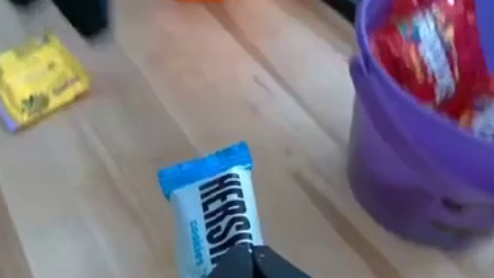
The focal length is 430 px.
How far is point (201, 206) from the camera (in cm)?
12.9
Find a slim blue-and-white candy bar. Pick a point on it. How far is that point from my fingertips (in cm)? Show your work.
Where the fingertips would meet: pixel (255, 263), depth: about 10.9 cm
Slim blue-and-white candy bar: pixel (212, 210), depth: about 12.7 cm
Forward = object depth - fingertip depth = 12.7 - 10.9 = 1.8 cm
Right of the fingertips: about -1.1 cm
Down from the fingertips: about -1.3 cm
Straight-line distance = sqrt(forward^2 + right^2 + down^2) = sqrt(1.8^2 + (-1.1)^2 + (-1.3)^2) = 2.5 cm
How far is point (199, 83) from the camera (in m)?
0.35
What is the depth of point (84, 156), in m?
0.31
